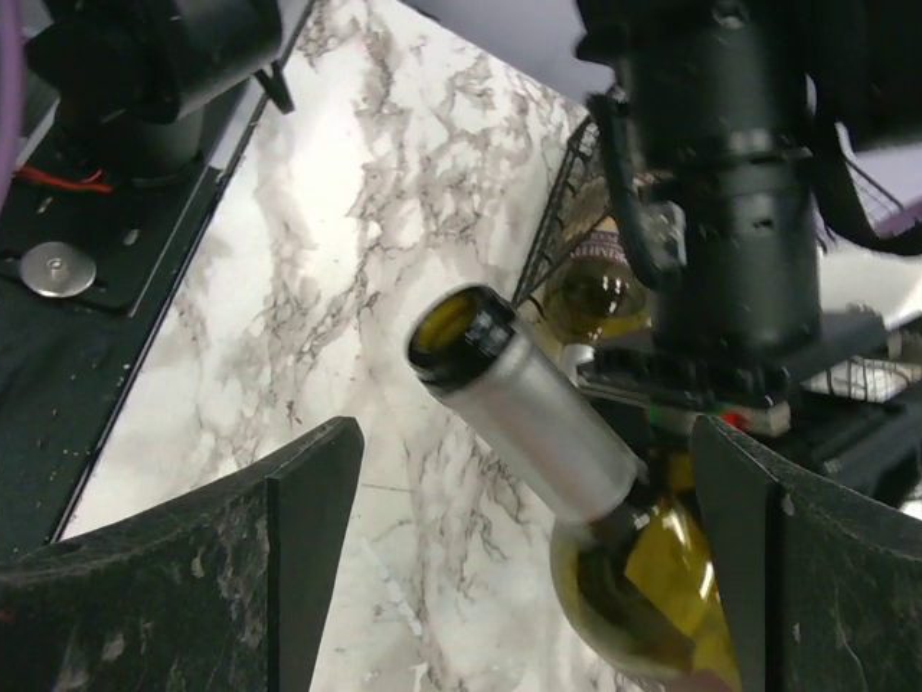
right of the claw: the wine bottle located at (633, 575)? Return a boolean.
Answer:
True
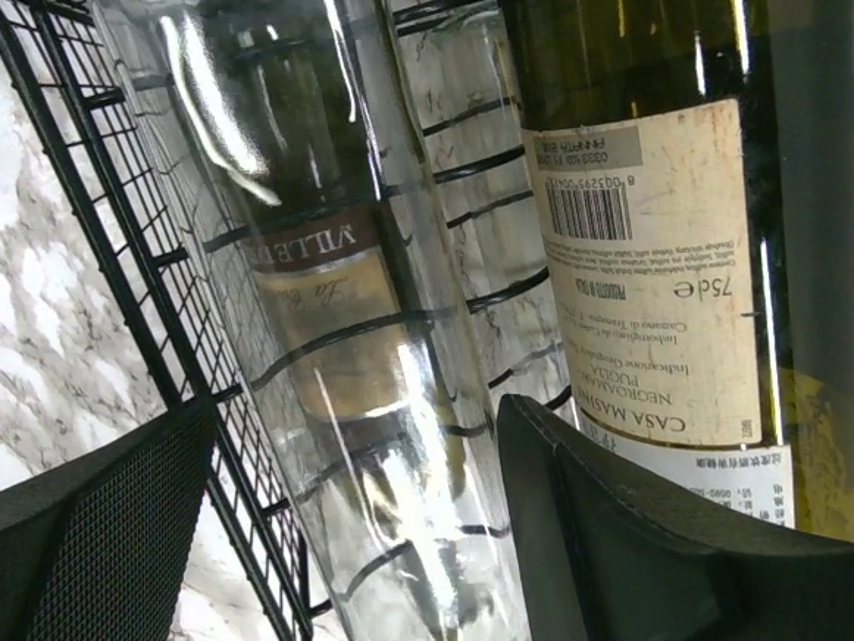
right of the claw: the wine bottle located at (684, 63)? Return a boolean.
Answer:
True
